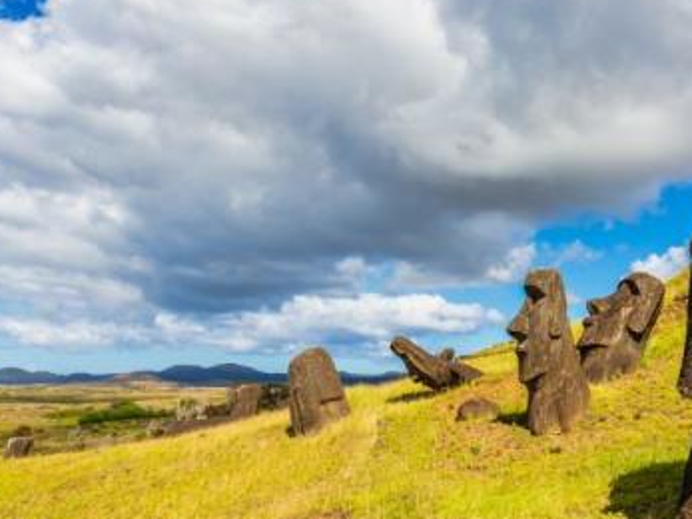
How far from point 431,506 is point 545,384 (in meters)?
5.04

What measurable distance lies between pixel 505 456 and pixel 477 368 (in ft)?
46.3

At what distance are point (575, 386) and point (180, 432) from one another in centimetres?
2104

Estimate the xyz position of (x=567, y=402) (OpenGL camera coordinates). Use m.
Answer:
(4.75, -3.06, -13.73)

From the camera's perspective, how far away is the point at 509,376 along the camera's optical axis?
23.1m

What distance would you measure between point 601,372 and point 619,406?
364 cm

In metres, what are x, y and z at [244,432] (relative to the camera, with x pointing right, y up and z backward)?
(-2.94, -5.73, -23.75)

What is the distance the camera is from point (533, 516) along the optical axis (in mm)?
7988

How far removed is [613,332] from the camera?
18182 millimetres

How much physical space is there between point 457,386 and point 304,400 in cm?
566

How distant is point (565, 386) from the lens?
13.8 metres

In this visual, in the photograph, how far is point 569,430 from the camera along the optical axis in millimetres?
13421

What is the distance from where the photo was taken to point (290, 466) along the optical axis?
648 inches

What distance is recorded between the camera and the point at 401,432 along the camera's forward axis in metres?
17.4

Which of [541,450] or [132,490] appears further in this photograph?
[132,490]

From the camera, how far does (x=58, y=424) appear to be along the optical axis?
8323 cm

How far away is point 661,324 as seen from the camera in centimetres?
2326

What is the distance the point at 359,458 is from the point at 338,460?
66 centimetres

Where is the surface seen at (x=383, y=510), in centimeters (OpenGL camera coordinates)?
(66, -387, -1047)
